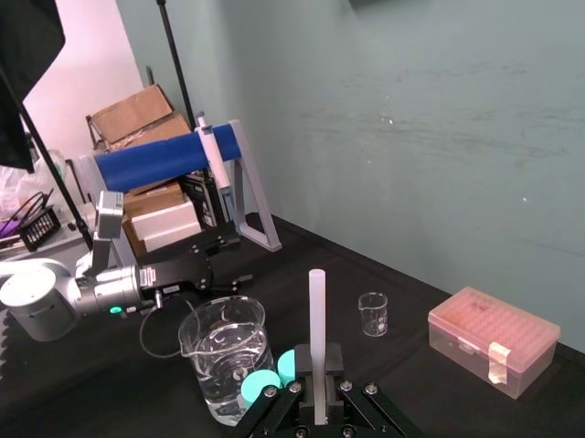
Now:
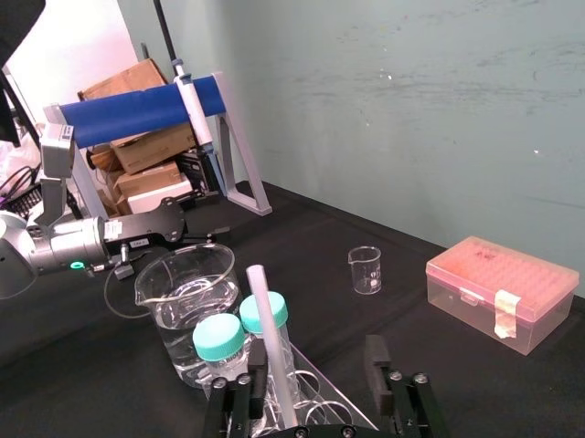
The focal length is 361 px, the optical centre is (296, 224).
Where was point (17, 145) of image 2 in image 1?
[31, 171]
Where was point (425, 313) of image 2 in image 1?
[427, 356]
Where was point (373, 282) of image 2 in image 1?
[380, 326]
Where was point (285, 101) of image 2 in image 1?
[290, 134]
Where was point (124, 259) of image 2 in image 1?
[159, 306]
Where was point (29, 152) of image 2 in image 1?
[41, 177]
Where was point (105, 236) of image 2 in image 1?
[141, 284]
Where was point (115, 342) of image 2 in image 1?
[147, 379]
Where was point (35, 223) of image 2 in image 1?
[83, 275]
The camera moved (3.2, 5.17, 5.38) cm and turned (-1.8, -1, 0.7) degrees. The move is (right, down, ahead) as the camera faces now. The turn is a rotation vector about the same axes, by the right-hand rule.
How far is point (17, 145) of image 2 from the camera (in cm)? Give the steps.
Same point in image 1: (31, 171)
Lens distortion: small
Without the rotation = (31, 171) rotated by (1.8, 1, -0.7) degrees = (39, 163)
Disparity in x = 39 - 17 = 22 px
Pixels from centre = 39 - 296 = -257 px
Depth = (focal length * move right - pixels from centre * move ahead) / disparity = (361 * 3.2 - (-257) * 5.38) / 22 = (1155.2 - (-1382.66)) / 22 = 2537.86 / 22 = 115.4 cm
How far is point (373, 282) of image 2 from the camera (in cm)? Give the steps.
Same point in image 1: (380, 326)
Lens distortion: small
Without the rotation = (380, 326) rotated by (1.8, 1, -0.7) degrees = (387, 313)
Disparity in y = 313 - 282 = 31 px
Pixels from centre = 313 - 224 = 89 px
Depth = (focal length * move down - pixels from centre * move ahead) / disparity = (361 * 5.17 - 89 * 5.38) / 31 = (1866.37 - 478.82) / 31 = 1387.55 / 31 = 44.8 cm
